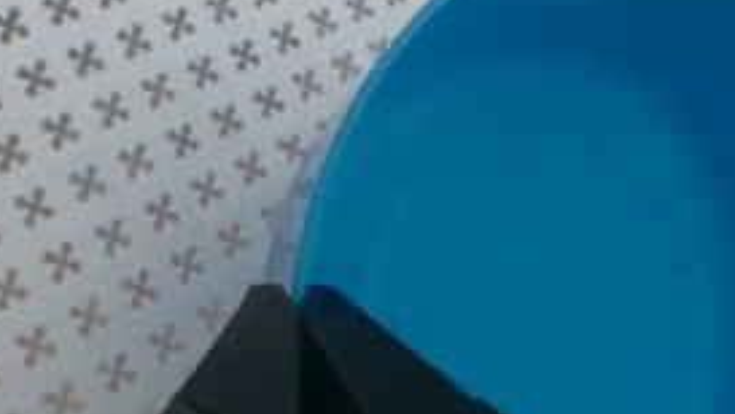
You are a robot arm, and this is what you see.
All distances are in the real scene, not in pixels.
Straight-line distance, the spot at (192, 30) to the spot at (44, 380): 8 cm.
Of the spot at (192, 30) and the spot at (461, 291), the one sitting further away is the spot at (192, 30).
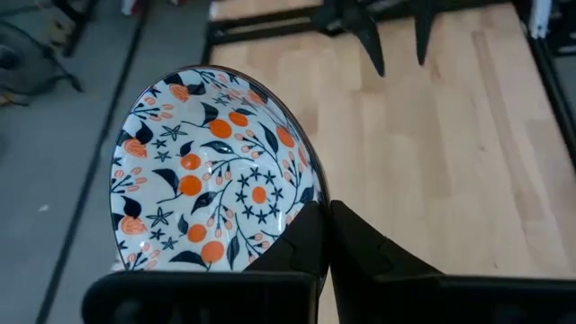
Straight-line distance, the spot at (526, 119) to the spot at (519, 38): 20 cm.
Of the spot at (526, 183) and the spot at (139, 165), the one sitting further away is the spot at (526, 183).
